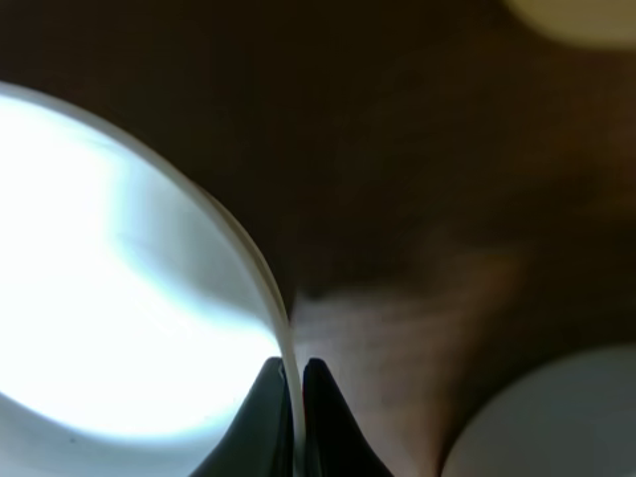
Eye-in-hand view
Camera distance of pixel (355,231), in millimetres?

111

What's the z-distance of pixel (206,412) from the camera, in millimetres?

122

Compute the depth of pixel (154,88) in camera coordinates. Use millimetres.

97

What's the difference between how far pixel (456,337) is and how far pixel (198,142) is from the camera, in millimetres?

21

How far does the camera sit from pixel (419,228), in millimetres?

112

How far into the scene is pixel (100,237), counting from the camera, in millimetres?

106

